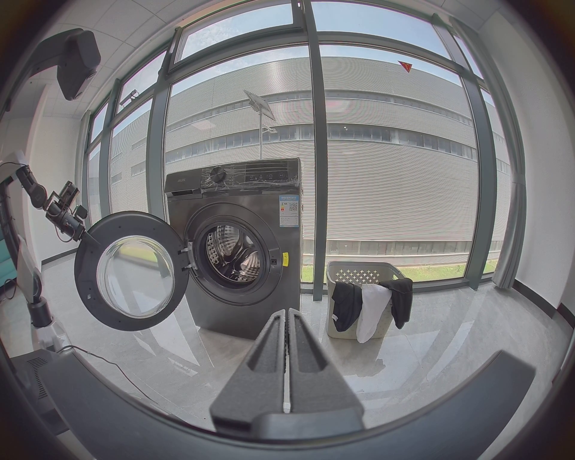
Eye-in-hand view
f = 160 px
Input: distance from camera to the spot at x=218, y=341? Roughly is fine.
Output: Roughly 67 centimeters.
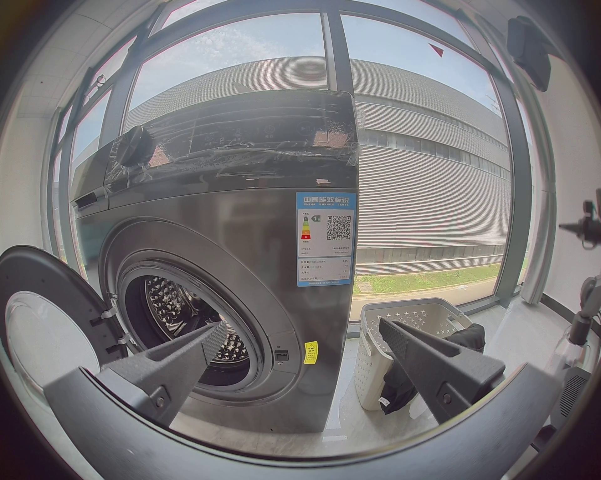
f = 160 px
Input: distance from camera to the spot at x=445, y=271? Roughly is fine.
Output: Roughly 95 centimeters.
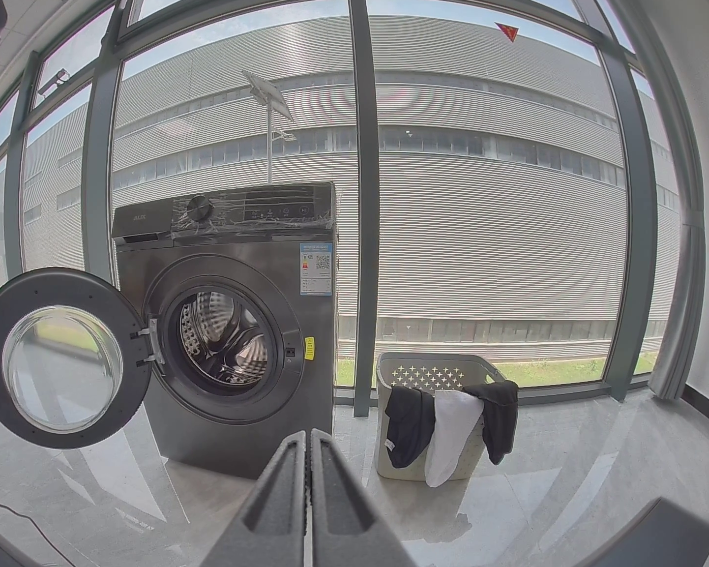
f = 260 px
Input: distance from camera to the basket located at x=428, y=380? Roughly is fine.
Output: Roughly 86 centimeters.
